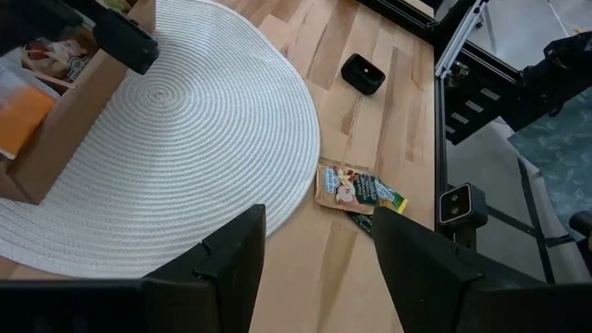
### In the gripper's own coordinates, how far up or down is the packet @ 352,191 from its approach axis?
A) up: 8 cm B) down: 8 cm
B

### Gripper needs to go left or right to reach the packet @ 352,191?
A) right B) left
A

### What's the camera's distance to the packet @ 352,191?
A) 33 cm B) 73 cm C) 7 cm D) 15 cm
A

